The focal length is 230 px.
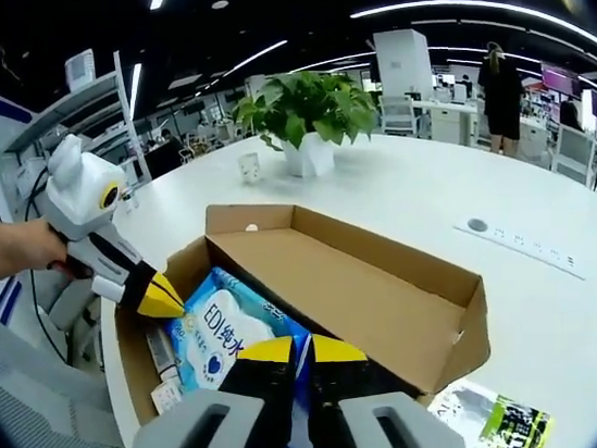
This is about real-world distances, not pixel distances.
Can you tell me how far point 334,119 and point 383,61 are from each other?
538.4 cm

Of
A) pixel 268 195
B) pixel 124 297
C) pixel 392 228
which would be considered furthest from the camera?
pixel 268 195

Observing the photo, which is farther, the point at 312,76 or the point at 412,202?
the point at 312,76

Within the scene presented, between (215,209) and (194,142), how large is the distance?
18.440ft

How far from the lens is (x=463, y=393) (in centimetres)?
12.6

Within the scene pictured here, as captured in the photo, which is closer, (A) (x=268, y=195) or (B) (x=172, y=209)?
(A) (x=268, y=195)

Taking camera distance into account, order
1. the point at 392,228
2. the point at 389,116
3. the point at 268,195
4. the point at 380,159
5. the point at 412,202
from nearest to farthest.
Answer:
the point at 392,228, the point at 412,202, the point at 268,195, the point at 380,159, the point at 389,116

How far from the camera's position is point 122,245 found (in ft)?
0.609

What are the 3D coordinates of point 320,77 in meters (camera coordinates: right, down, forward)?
(0.053, -0.364, 0.486)

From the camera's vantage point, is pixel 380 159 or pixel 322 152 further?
pixel 380 159

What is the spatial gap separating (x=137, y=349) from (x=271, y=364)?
212 mm

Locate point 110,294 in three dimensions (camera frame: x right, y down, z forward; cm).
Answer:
(-16.1, 5.9, 14.0)

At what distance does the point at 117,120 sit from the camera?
2466 millimetres

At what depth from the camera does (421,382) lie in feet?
0.306

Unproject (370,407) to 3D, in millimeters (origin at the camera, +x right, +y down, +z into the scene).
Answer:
(20, 51, 47)

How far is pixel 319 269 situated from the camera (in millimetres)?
243

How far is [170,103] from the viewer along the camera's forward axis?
199.66 inches

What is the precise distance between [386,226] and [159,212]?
28.02 inches

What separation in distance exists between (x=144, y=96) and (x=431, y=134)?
6.402 m

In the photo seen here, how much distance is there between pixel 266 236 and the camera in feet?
1.061

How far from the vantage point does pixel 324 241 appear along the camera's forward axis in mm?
334

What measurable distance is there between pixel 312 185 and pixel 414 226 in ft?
0.994

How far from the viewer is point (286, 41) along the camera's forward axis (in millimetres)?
4118
